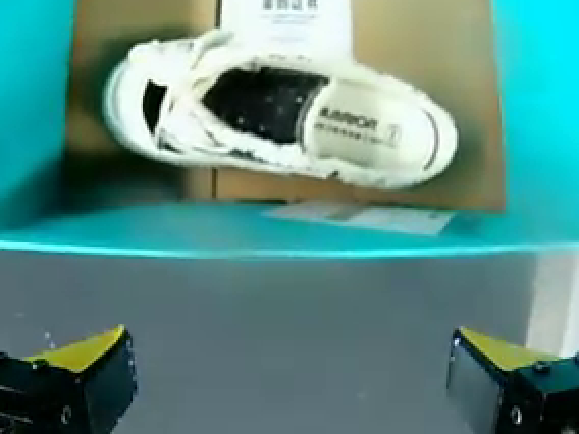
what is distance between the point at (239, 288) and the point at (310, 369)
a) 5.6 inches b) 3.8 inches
b) 3.8 inches
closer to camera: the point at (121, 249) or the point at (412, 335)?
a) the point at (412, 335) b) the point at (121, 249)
b) the point at (121, 249)
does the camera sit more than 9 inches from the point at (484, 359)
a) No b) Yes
a) No
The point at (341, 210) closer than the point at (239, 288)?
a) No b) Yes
b) Yes
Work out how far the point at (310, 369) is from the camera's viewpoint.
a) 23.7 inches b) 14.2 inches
b) 14.2 inches
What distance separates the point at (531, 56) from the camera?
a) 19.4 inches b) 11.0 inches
b) 11.0 inches
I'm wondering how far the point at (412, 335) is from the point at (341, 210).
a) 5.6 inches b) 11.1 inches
a) 5.6 inches
